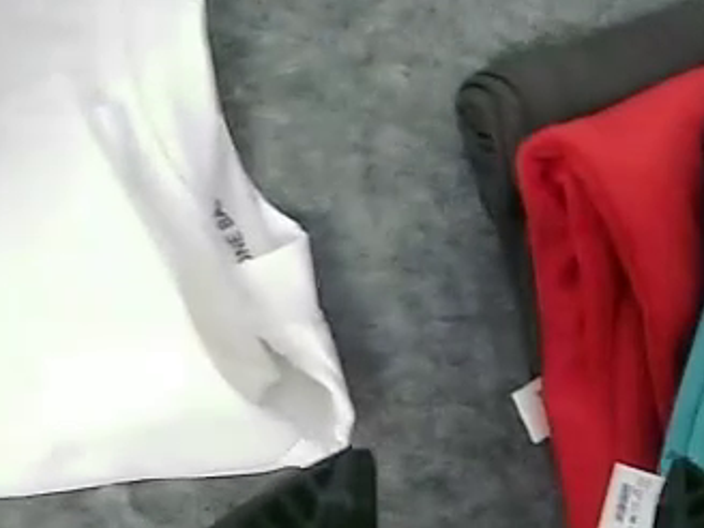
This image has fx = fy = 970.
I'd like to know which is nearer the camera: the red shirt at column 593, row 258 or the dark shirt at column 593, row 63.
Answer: The red shirt.
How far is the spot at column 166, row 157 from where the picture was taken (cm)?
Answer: About 24 cm.
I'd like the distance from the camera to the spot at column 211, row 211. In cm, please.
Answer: About 24 cm.
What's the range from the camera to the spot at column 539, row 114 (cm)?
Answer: About 21 cm.
